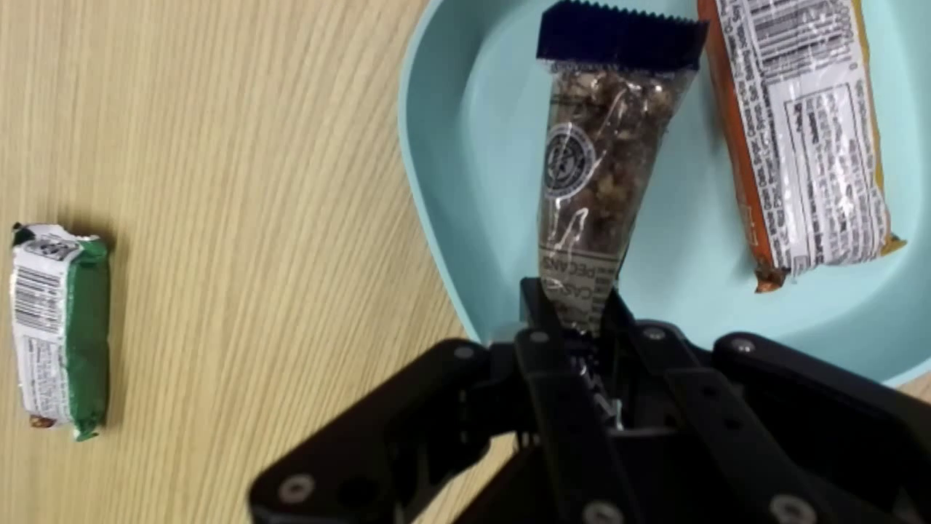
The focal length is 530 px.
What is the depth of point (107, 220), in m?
0.278
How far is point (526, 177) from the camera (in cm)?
21.9
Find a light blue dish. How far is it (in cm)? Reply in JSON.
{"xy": [502, 146], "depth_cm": 21.7}
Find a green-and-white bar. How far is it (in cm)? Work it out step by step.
Position in the image: (59, 328)
Edge pixels: (60, 225), (60, 424)
Apparent size = 424 − 225 = 199 px
Physical size ≈ 11.1 cm
Distance from the camera = focal length × physical size / apparent size = 530 × 11.1 / 199 = 29.6 cm
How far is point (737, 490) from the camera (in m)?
0.073
